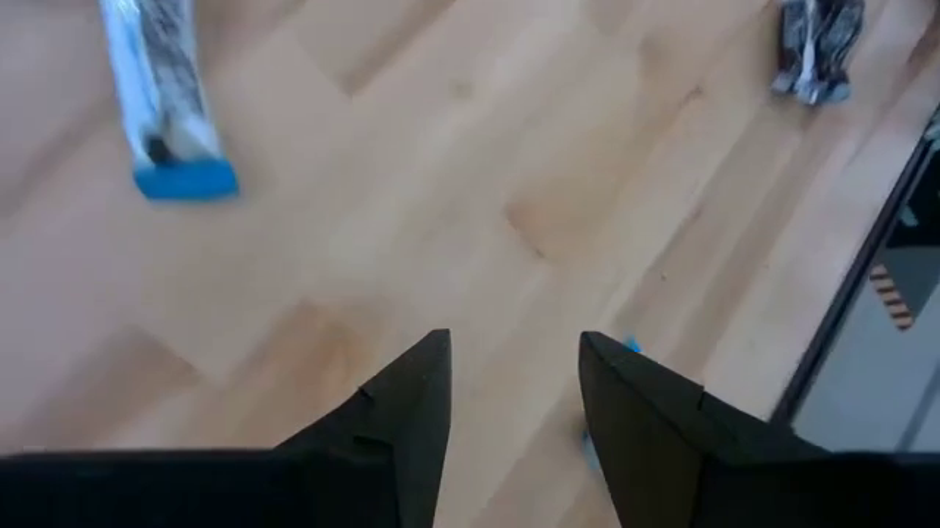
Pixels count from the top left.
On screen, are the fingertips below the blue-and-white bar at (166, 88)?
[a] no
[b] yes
[b] yes
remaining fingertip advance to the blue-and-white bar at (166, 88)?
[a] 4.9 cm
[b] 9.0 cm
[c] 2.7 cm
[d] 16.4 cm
[b] 9.0 cm
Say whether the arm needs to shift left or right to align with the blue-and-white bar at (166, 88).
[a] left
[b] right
[a] left
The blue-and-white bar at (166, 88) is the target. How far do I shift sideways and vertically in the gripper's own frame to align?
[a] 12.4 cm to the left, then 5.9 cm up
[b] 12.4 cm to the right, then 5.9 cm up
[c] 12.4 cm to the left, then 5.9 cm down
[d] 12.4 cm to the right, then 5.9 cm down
[a] 12.4 cm to the left, then 5.9 cm up
